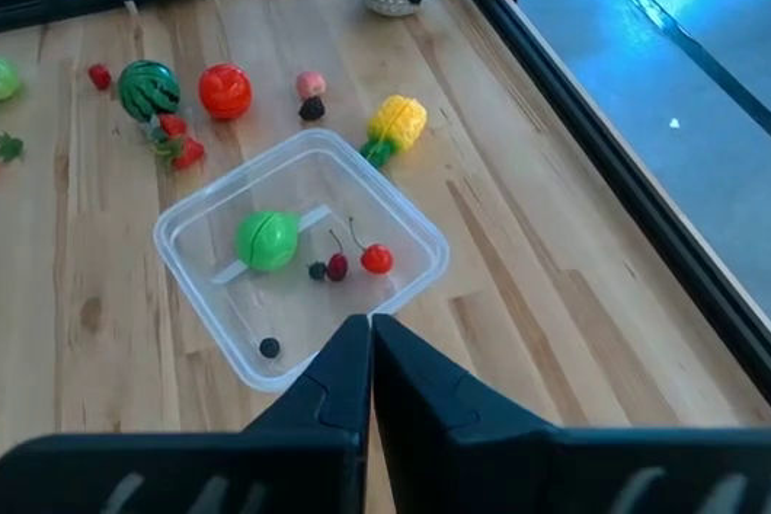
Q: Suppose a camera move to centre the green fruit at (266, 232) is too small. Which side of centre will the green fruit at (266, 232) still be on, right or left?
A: left
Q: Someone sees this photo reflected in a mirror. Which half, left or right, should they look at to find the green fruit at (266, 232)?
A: right
